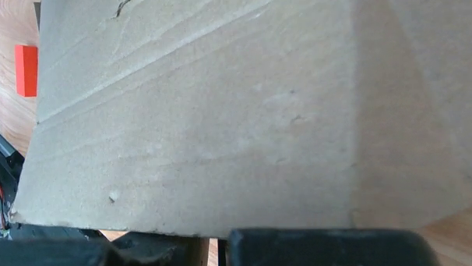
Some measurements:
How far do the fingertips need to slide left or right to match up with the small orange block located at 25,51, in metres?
0.194 metres left
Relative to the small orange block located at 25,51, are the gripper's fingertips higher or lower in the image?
lower
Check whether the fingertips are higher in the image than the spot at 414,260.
yes
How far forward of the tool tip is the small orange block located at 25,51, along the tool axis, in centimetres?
about 19.4 centimetres
